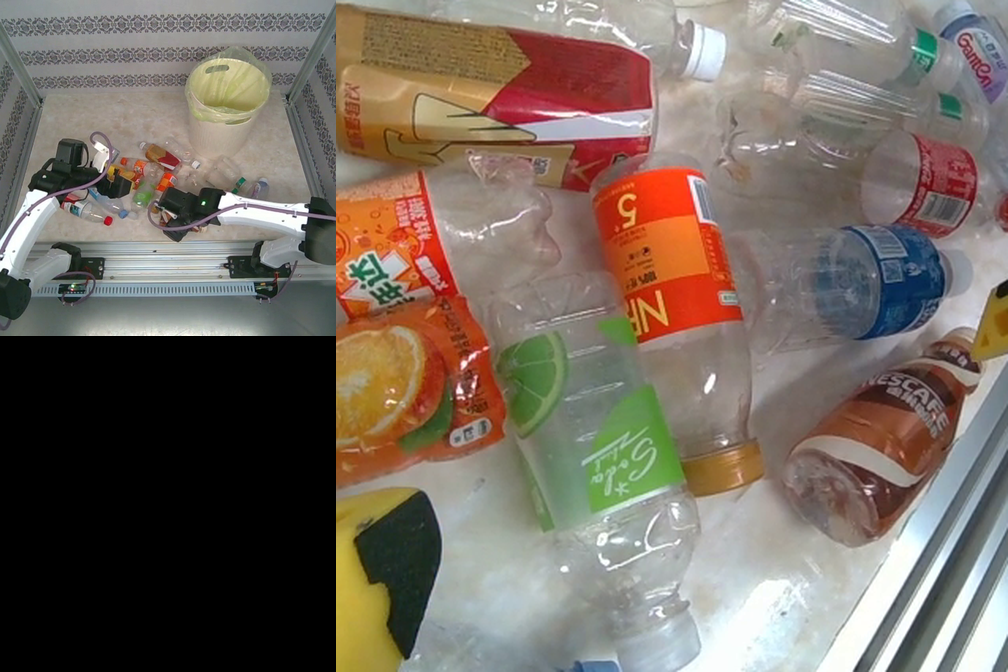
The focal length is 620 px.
With the gripper as reference, the orange label at [663, 251] sits to the left.
Aligning the TCP with the green label at [594, 452] requires a shift to the left.
The scene depth at the green label at [594, 452] is 23.4 centimeters.
The approach depth from the fingertips to the orange label at [663, 251] is about 19.0 centimeters.
